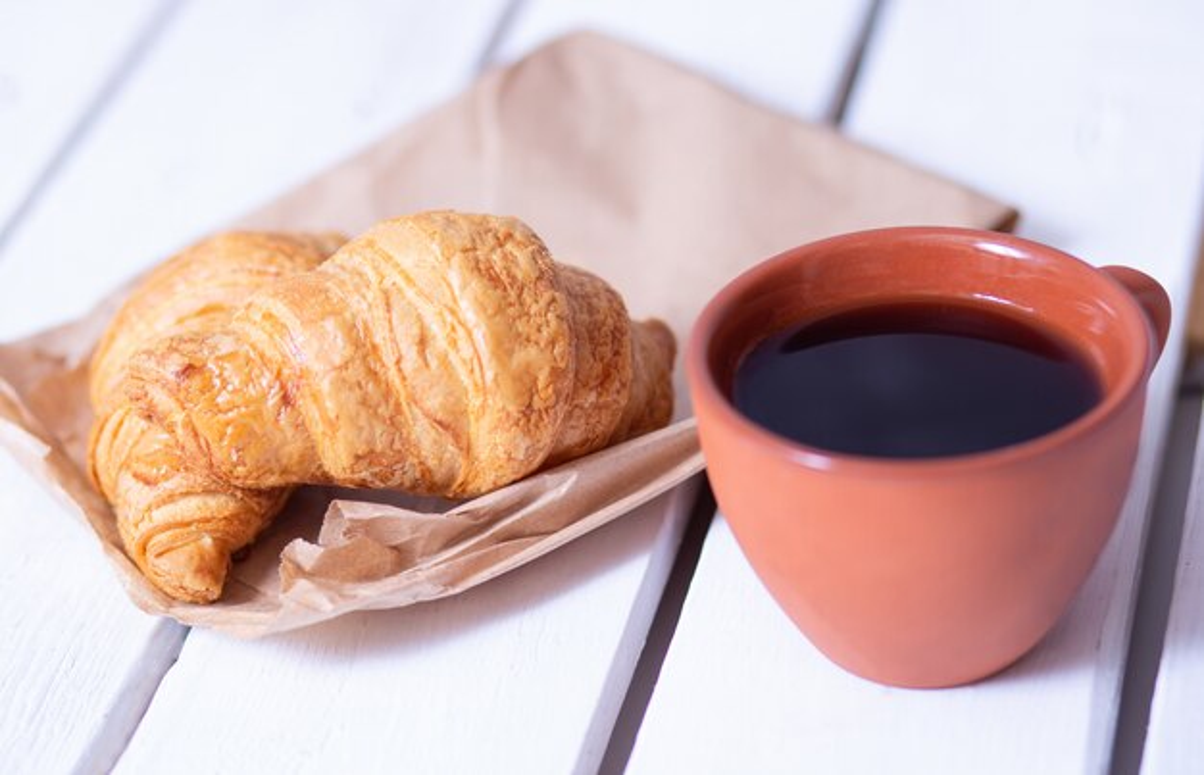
In real life, the black coffee is about 6.8 centimetres long.
Width-wise, the brown ceramic mug comes in at 8.3 centimetres.
Looking through the camera, the black coffee is about 45.5 centimetres away.
The depth at the mug handle is 46.8 centimetres.
The Euclidean distance from the mug rim seen at 908,464 to the mug handle seen at 1147,302 measures 7.5 centimetres.
In this photo, of the golden baked croissant seen at 414,366 and the mug rim, the one closer to the camera is the mug rim.
